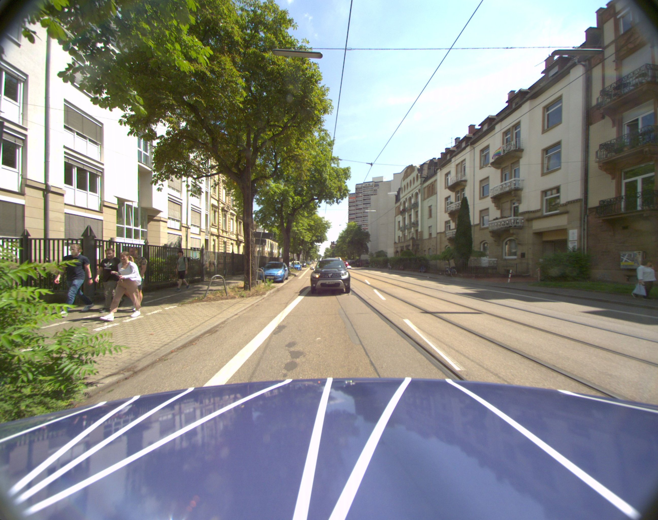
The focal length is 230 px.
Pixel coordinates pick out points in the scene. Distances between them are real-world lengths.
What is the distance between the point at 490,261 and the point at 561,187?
8401 millimetres

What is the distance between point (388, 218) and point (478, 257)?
4157cm

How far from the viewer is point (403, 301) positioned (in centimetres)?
906

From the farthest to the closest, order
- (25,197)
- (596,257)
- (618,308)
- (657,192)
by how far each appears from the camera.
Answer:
(596,257) → (657,192) → (25,197) → (618,308)

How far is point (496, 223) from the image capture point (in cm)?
2250

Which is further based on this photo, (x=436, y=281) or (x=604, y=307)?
(x=436, y=281)

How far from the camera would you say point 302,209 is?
826 inches

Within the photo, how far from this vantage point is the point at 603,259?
15.2 m

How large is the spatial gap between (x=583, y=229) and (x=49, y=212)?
105 ft

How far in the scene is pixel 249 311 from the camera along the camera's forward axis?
7.86m

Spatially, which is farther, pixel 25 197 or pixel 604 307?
pixel 25 197

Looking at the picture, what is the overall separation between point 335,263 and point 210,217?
2335cm

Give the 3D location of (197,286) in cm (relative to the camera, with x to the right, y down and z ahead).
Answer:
(-751, 133, 1303)

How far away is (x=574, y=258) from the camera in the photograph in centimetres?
1553

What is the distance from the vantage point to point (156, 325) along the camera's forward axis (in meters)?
5.84

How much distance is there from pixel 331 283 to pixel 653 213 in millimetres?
18099

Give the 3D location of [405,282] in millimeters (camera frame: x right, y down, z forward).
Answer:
(5524, 1460, 16938)

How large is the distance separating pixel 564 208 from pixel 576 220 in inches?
63.4

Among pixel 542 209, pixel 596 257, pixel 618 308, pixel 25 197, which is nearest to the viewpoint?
pixel 618 308

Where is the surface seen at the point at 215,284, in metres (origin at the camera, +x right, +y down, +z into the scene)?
(-6.89, 1.33, 13.87)

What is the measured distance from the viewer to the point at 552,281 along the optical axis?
15.6 meters

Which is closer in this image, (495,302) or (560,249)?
(495,302)

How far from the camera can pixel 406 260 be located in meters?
35.6
